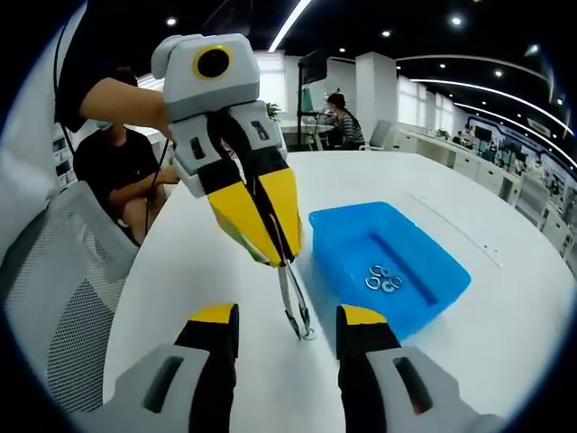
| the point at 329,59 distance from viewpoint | 3278 millimeters |
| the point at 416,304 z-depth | 155 millimeters |
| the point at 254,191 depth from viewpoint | 106 millimeters |
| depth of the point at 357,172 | 516 millimeters |
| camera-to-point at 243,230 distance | 87 millimeters |
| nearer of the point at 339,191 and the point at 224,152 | the point at 224,152 |
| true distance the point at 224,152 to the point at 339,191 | 324 millimeters |
